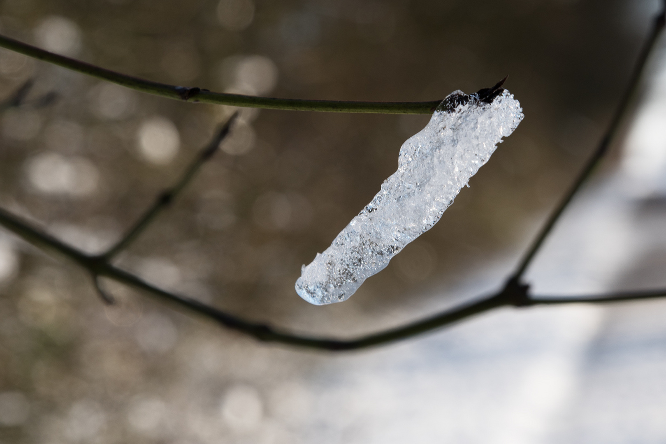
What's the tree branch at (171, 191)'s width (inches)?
0.1 inches
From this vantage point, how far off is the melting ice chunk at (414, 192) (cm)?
11.8 centimeters
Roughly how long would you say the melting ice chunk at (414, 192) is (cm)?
5.4 centimeters
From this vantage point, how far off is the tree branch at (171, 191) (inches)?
7.1 inches
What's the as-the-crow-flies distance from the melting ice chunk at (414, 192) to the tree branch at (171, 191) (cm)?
8.8 centimeters
